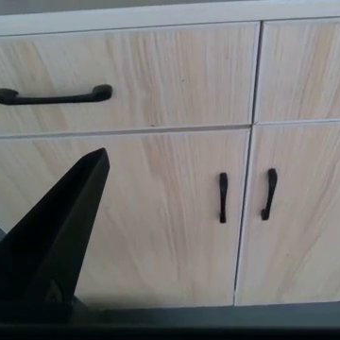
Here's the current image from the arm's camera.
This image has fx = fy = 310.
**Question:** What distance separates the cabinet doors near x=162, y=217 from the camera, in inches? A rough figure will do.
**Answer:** 20 in or so.

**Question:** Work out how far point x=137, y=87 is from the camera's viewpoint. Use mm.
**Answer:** I'd estimate 302 mm.

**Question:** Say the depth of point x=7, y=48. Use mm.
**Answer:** Around 270 mm.

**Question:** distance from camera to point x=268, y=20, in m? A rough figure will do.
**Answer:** 0.25 m.

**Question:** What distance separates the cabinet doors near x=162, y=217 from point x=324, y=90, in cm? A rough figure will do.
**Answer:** About 32 cm apart.

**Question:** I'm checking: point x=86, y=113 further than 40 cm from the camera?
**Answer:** no

